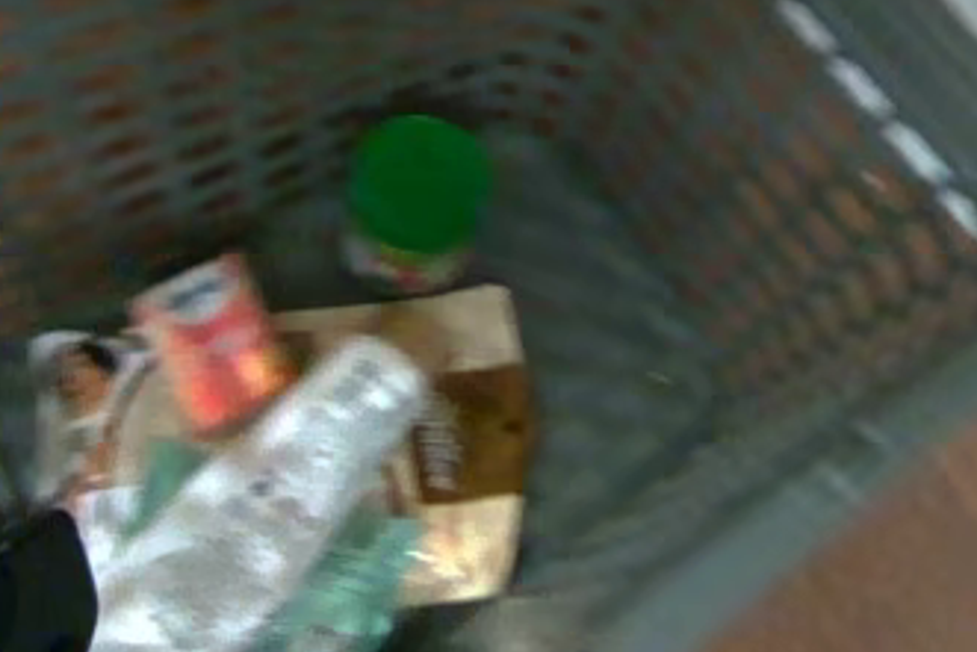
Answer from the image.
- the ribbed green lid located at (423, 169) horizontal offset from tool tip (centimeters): left: 7.3
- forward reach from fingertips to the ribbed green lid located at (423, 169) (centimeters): 36.1
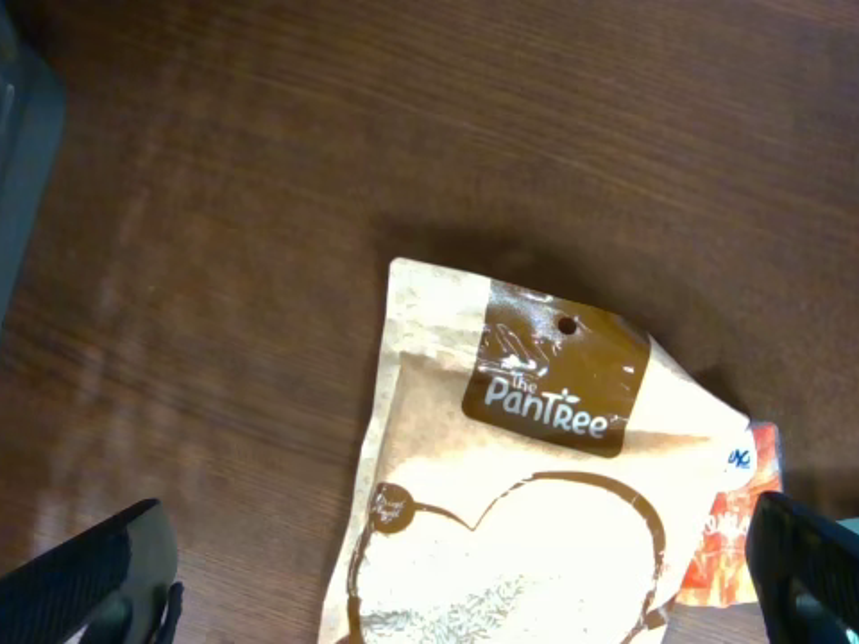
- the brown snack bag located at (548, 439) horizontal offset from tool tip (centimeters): right: 3.6
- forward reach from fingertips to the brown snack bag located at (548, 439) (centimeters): 12.9
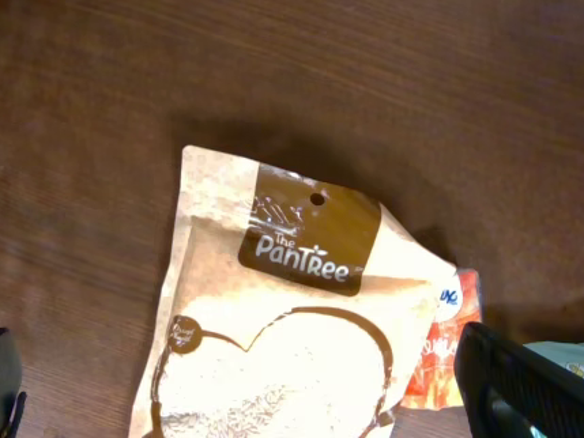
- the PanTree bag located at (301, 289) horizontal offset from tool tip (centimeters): right: 3.4
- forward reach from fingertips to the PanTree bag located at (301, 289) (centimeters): 12.8
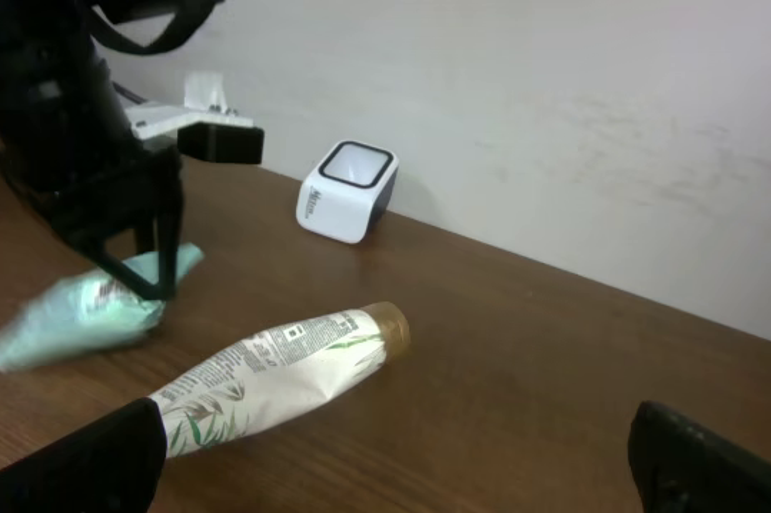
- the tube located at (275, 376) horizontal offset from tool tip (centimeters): left: 7.4
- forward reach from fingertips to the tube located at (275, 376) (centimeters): 16.1
